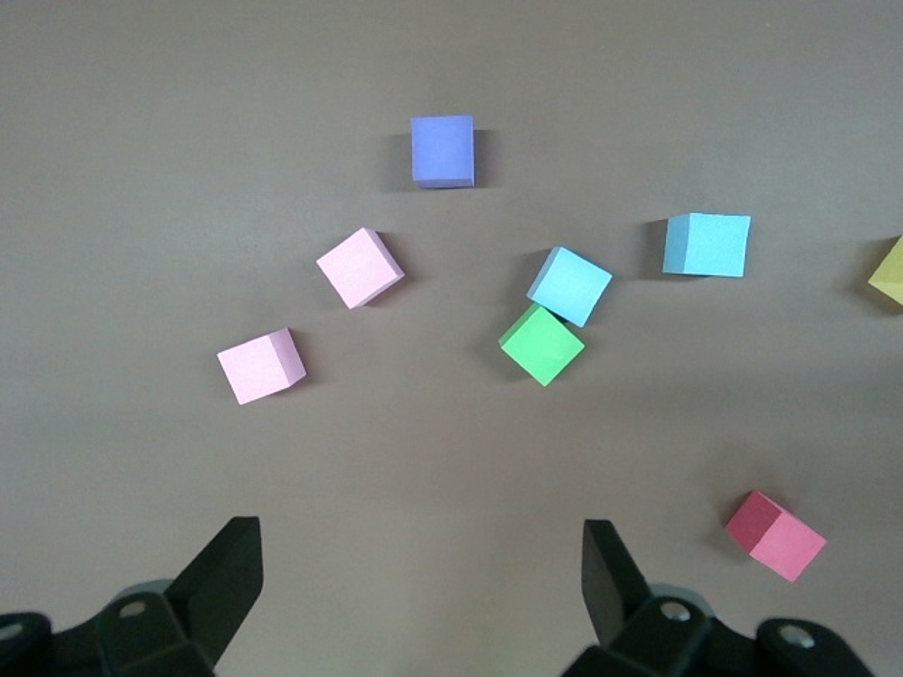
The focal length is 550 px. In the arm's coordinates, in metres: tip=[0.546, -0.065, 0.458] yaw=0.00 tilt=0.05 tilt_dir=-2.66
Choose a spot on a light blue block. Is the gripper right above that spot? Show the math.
Light blue block: pixel (569, 285)
Spot straight below the gripper: (464, 354)
Error right in the picture ≈ 0.108 m
Error up in the picture ≈ 0.076 m
Picture right, in the arm's axes = (cos(yaw), sin(yaw)) = (cos(0.00), sin(0.00)) = (1.000, 0.000)
Picture up, in the arm's axes = (-sin(yaw), cos(yaw)) = (0.000, 1.000)
Move = error right × picture right + error up × picture up = 0.108 × (1.000, 0.000) + 0.076 × (0.000, 1.000) = (0.108, 0.076) m
Target = tip + move = (0.546, -0.065) + (0.108, 0.076) = (0.654, 0.011) m
Distance to move = √(0.108² + 0.076²) = 0.132 m
Lined up (within 0.02 m)? 0.132 ≥ 0.02, so no
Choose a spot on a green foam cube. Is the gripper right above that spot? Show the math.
Green foam cube: pixel (541, 344)
Spot straight below the gripper: (464, 354)
Error right in the picture ≈ 0.080 m
Error up in the picture ≈ 0.016 m
Picture right, in the arm's axes = (cos(yaw), sin(yaw)) = (cos(0.00), sin(0.00)) = (1.000, 0.000)
Picture up, in the arm's axes = (-sin(yaw), cos(yaw)) = (0.000, 1.000)
Move = error right × picture right + error up × picture up = 0.080 × (1.000, 0.000) + 0.016 × (0.000, 1.000) = (0.080, 0.016) m
Target = tip + move = (0.546, -0.065) + (0.080, 0.016) = (0.626, -0.049) m
Distance to move = √(0.080² + 0.016²) = 0.082 m
Lined up (within 0.02 m)? 0.082 ≥ 0.02, so no
